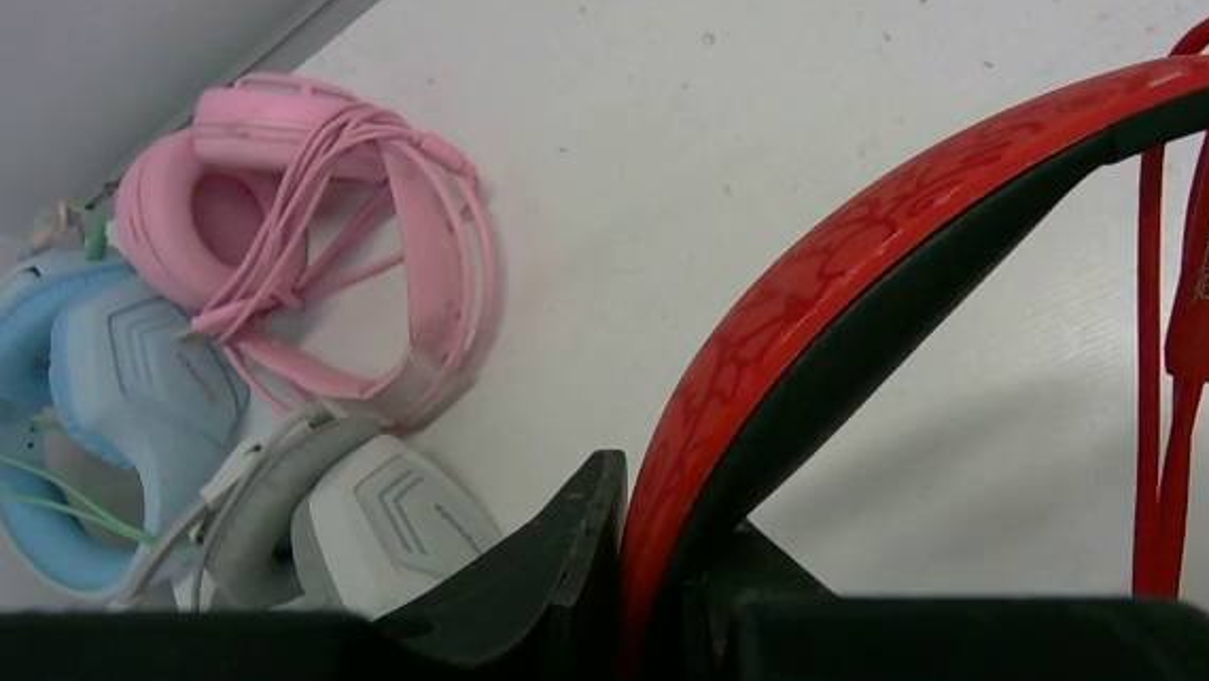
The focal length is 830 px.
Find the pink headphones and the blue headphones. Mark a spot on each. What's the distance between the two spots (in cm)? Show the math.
Pink headphones: pixel (219, 202), depth: about 46.8 cm
Blue headphones: pixel (96, 351), depth: about 43.9 cm
Offset across the image: about 9.9 cm
Depth offset = 46.8 - 43.9 = 2.9 cm
Distance = sqrt(offset across the image^2 + depth offset^2) = sqrt(9.9^2 + 2.9^2) = 10.3 cm
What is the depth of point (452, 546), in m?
0.388
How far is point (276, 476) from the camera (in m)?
0.385
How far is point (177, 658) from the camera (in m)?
0.034
